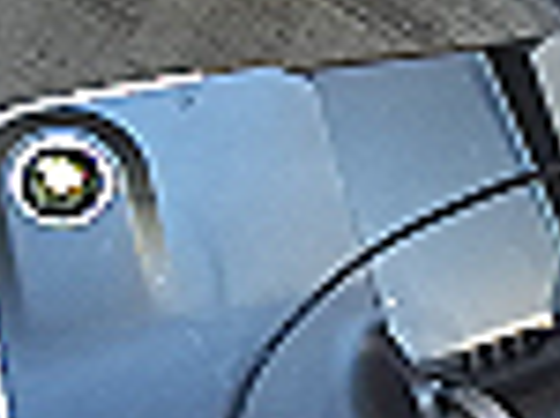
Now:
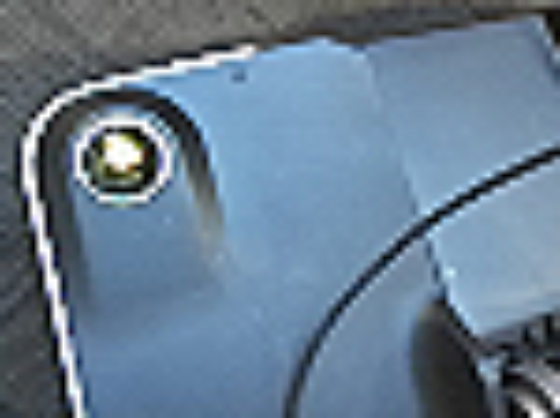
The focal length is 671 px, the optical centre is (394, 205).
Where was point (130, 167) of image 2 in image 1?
moved
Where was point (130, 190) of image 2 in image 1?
moved
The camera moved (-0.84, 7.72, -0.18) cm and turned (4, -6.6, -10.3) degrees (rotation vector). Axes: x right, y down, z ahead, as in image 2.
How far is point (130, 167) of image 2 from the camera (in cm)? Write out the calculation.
Match in image 1: it moved, so can't triangulate
Depth by eye: about 38.8 cm
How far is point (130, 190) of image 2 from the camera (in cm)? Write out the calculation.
Match in image 1: it moved, so can't triangulate
Depth by eye: about 38.6 cm
